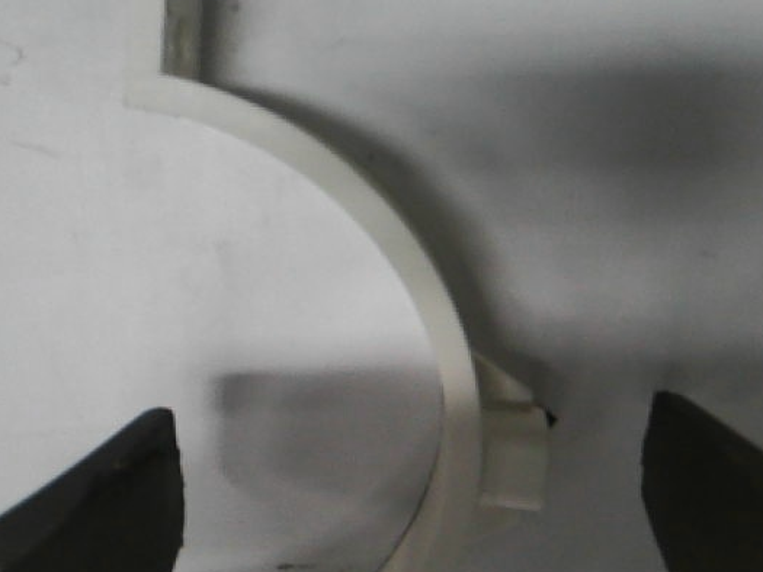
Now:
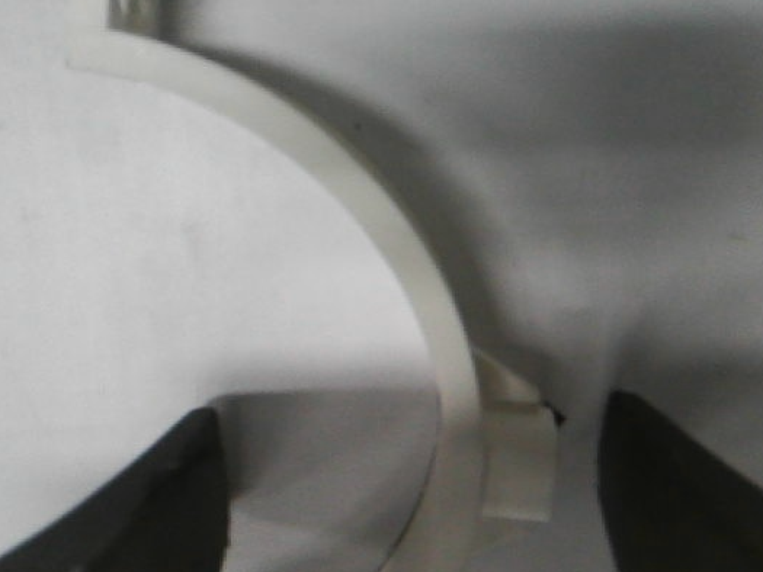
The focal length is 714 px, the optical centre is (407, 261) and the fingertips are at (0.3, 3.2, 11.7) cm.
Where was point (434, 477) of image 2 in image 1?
[438, 468]
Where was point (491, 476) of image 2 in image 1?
[490, 469]
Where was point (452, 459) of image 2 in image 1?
[455, 451]
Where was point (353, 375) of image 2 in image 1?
[364, 373]
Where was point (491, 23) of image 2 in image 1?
[493, 67]
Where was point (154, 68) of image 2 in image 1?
[195, 106]
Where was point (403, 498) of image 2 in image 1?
[410, 488]
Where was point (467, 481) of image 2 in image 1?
[468, 472]
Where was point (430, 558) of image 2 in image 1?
[435, 541]
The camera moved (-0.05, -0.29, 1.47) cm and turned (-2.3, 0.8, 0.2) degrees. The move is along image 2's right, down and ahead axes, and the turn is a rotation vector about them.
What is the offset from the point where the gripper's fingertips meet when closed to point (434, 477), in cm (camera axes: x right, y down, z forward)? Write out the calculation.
Match in image 1: (438, 468)
Lens distortion: small
Corrected for the turn = (438, 468) rotated by (2.3, -0.8, -0.2) degrees = (428, 437)
Disparity in y = 437 - 477 = -40 px
Pixels from centre = 437 - 261 = 176 px
Depth = (focal length · move down - pixels from centre · move ahead) / disparity = (714 · (-0.29) - 176 · 1.47) / (-40) = (-207.06 - 258.72) / (-40) = -465.78 / (-40) = 11.6 cm
Right of the camera = (x - centre x) · depth / focal length = (434 - 407) · 11.6 / 714 = 0.4 cm
Down from the camera = (y - centre y) · depth / focal length = (477 - 261) · 11.6 / 714 = 3.5 cm
From the fingertips = (right, down, depth) - fingertips = (0.4, 3.5, 11.6) - (0.3, 3.2, 11.7) = (0.1, 0.3, -0.1) cm
If I closed now, would that point be between the fingertips? yes
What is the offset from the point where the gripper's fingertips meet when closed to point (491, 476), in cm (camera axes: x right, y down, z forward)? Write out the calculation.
Match in image 1: (490, 469)
Lens distortion: small
Corrected for the turn = (490, 469) rotated by (2.3, -0.8, -0.2) degrees = (480, 438)
Disparity in y = 438 - 476 = -38 px
Pixels from centre = 438 - 261 = 177 px
Depth = (focal length · move down - pixels from centre · move ahead) / disparity = (714 · (-0.29) - 177 · 1.47) / (-38) = (-207.06 - 260.19) / (-38) = -467.25 / (-38) = 12.3 cm
Right of the camera = (x - centre x) · depth / focal length = (491 - 407) · 12.3 / 714 = 1.4 cm
Down from the camera = (y - centre y) · depth / focal length = (476 - 261) · 12.3 / 714 = 3.7 cm
From the fingertips = (right, down, depth) - fingertips = (1.4, 3.7, 12.3) - (0.3, 3.2, 11.7) = (1.1, 0.5, 0.6) cm
If I closed now, would that point be between the fingertips? yes
